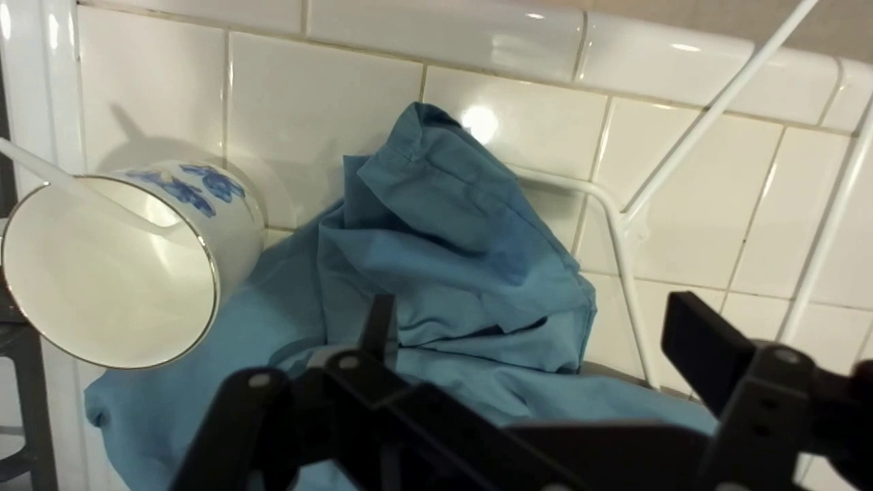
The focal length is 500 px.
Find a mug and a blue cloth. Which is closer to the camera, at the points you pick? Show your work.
Mug: at (119, 288), depth: about 22.2 cm
Blue cloth: at (434, 237), depth: about 29.7 cm
Comparison: 22.2 < 29.7
Closer: mug
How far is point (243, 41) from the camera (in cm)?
28.2
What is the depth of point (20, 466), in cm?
36.4
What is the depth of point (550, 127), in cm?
30.2
